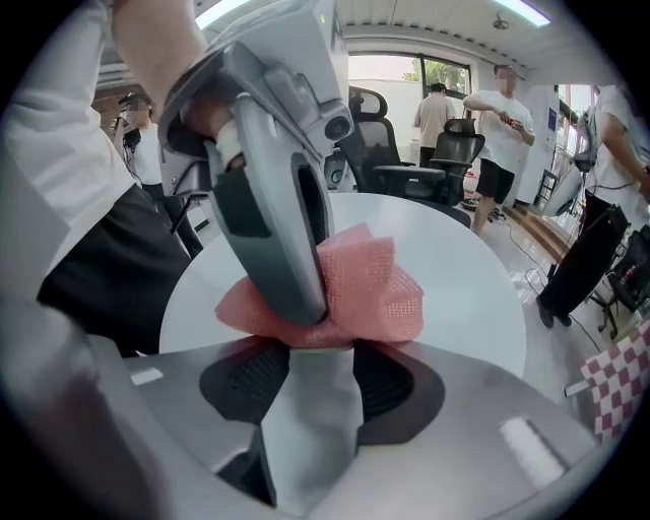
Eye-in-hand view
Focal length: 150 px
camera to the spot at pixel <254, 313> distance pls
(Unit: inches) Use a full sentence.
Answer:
Along the camera's viewing axis, the spot at pixel <254, 313> is 3.5 inches out.
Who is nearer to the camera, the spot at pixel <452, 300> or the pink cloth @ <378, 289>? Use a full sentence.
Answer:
Between the spot at pixel <452, 300> and the pink cloth @ <378, 289>, the one more in the foreground is the pink cloth @ <378, 289>.
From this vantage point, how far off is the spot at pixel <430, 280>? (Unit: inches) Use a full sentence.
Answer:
The camera sees the spot at pixel <430, 280> at a depth of 6.0 inches.
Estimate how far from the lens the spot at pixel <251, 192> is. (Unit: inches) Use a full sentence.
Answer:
Measured from the camera, the spot at pixel <251, 192> is 2.1 inches away.
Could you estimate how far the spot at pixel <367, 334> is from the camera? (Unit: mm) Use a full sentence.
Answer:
The camera sees the spot at pixel <367, 334> at a depth of 76 millimeters.
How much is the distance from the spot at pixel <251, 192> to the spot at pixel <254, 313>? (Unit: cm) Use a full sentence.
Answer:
The straight-line distance between the spot at pixel <251, 192> and the spot at pixel <254, 313> is 7.1 centimeters.
